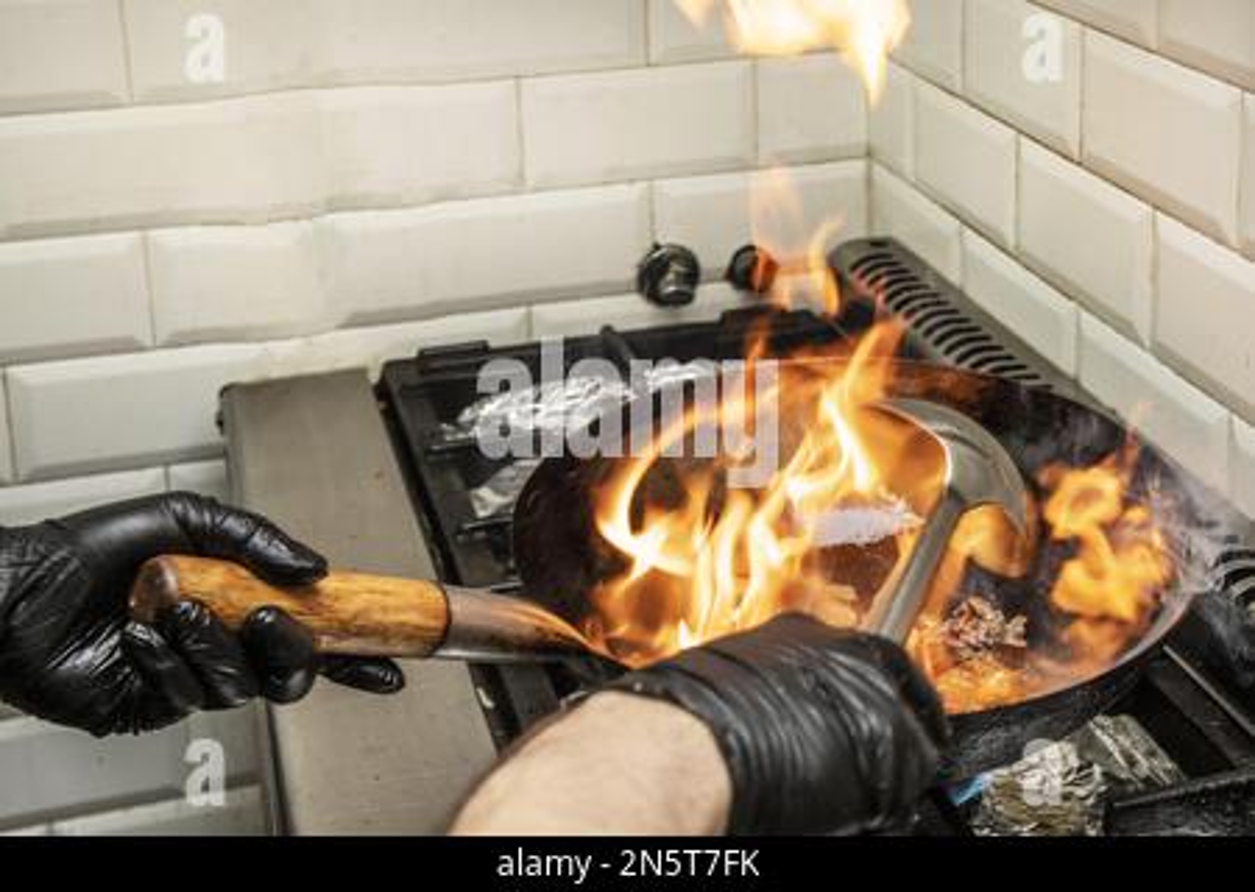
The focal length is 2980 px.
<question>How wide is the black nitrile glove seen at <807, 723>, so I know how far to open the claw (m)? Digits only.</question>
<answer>0.09</answer>
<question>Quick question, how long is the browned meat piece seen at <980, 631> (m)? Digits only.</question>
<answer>0.04</answer>
